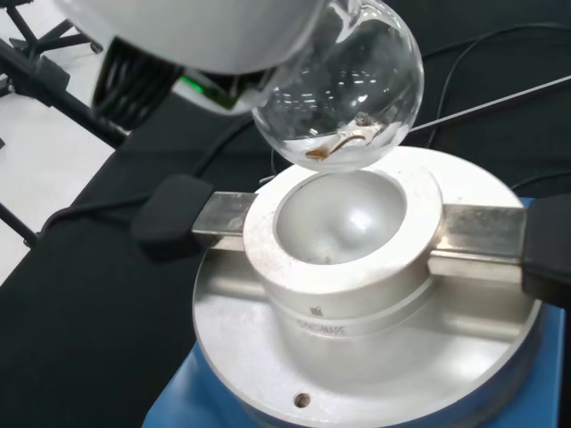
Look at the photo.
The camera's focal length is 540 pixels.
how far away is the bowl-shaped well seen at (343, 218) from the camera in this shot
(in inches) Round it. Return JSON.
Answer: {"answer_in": 8}
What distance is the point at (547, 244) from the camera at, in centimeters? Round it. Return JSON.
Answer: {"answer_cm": 17}
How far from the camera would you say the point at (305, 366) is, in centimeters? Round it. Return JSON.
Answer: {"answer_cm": 19}
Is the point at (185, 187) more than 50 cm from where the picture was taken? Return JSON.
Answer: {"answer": false}
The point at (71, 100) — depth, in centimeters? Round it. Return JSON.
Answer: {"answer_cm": 49}
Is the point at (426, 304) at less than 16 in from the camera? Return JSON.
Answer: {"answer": true}
